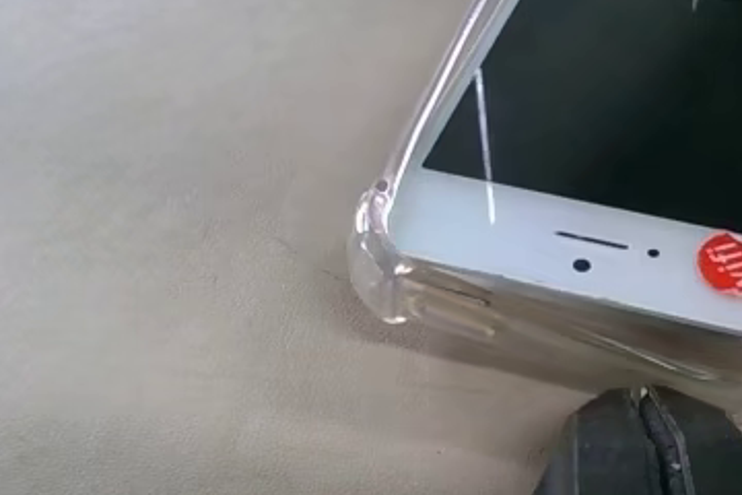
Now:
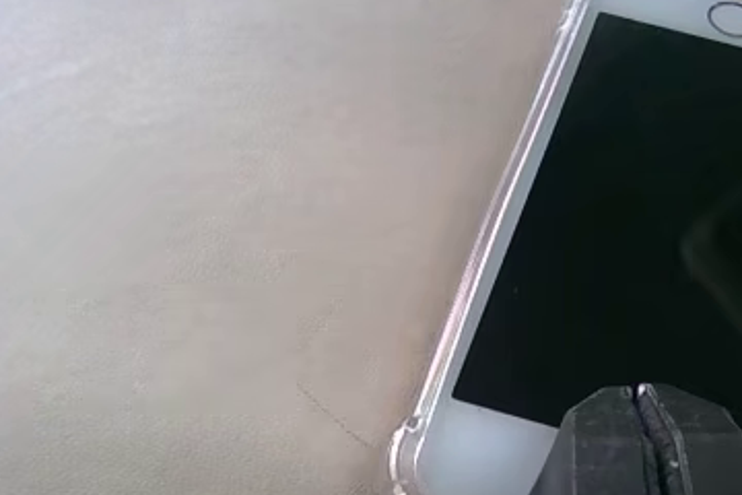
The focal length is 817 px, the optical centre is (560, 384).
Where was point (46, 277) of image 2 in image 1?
[21, 161]
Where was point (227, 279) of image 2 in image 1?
[195, 151]
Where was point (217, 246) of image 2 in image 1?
[184, 124]
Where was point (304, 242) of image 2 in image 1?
[267, 115]
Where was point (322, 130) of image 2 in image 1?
[280, 19]
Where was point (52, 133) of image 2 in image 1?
[19, 40]
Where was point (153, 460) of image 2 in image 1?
[132, 307]
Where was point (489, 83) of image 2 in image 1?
out of view
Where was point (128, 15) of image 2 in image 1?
out of view
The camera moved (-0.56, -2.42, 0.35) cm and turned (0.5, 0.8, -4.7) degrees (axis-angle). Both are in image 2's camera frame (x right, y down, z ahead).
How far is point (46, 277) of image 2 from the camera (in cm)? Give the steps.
Match in image 1: (21, 161)
Lens distortion: too large to triangulate
Estimated depth ≈ 11.9 cm
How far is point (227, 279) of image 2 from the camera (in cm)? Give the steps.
Match in image 1: (195, 151)
Lens distortion: small
With the camera's turn undone = (195, 151) rotated by (-0.5, -0.8, 4.7) degrees = (202, 128)
Parallax in y = 128 - 279 = -151 px
Pixels from centre = 128 - 384 = -256 px
Depth = (focal length * move down - pixels from centre * move ahead) / parallax = (817 * (-2.42) - (-256) * 0.35) / (-151) = (-1977.14 - (-89.6)) / (-151) = -1887.54 / (-151) = 12.5 cm
